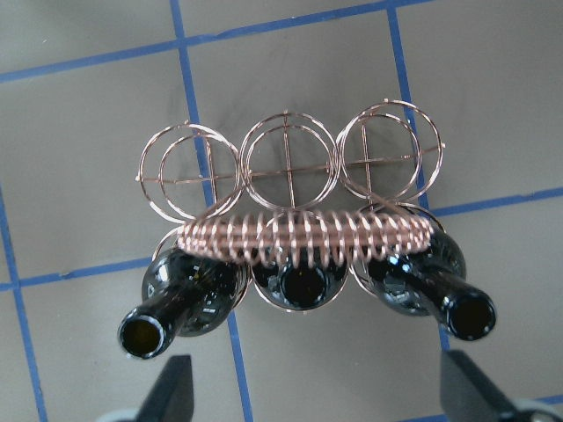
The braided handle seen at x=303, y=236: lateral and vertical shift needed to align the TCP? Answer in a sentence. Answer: Depth aside, aligning with the braided handle seen at x=303, y=236 needs a move of 0.2 inches left and 2.0 inches up.
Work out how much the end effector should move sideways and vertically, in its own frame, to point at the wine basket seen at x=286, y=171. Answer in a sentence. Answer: The alignment correction needed for the wine basket seen at x=286, y=171 in the gripper's frame is 0.4 inches left and 2.9 inches up.
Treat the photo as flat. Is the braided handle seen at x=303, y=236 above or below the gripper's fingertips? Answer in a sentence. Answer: In the photo, the braided handle seen at x=303, y=236 is above the gripper's fingertips.
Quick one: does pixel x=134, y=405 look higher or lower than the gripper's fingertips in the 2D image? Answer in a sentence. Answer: In the 2D image, pixel x=134, y=405 appears lower than the gripper's fingertips.
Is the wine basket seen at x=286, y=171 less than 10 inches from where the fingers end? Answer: no
